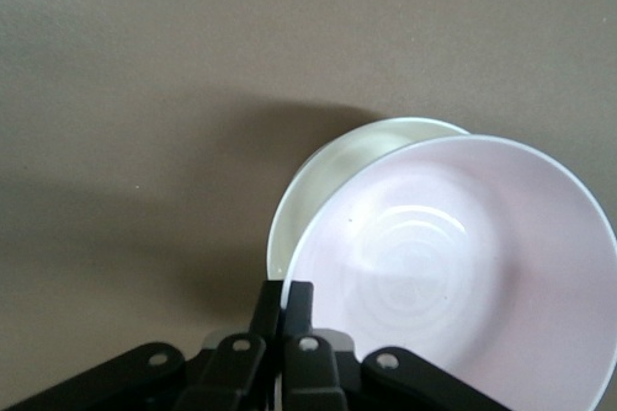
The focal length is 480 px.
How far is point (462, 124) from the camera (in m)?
0.246
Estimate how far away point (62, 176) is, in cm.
21.0
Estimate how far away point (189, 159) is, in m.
0.220
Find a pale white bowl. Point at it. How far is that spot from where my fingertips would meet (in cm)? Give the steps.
Where the fingertips would meet: pixel (286, 328), depth ≈ 16.4 cm
Pale white bowl: pixel (341, 158), depth ≈ 23.0 cm
Forward = object depth - fingertip depth = 23.0 - 16.4 = 6.6 cm
Right of the fingertips ≈ 2.2 cm
Down from the fingertips ≈ -5.7 cm
Distance = sqrt(forward^2 + right^2 + down^2) = sqrt(6.6^2 + 2.2^2 + (-5.7)^2) = 9.0 cm
